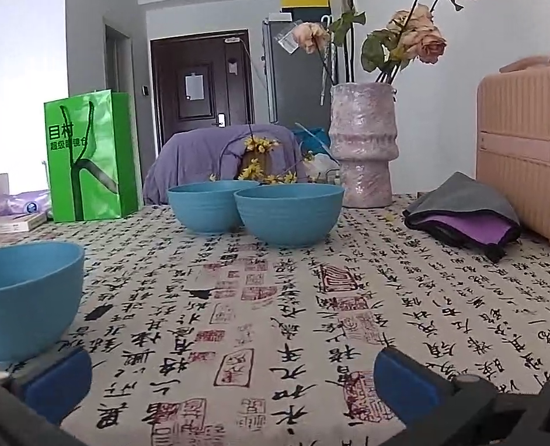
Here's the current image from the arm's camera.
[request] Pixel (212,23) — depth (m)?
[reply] 4.966 m.
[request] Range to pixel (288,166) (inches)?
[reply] 60.1 in.
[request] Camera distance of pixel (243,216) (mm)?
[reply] 587 mm.
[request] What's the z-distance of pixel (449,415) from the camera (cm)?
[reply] 7.2 cm.
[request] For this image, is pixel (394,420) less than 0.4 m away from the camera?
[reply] Yep.
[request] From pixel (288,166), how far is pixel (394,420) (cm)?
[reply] 134.0 cm.
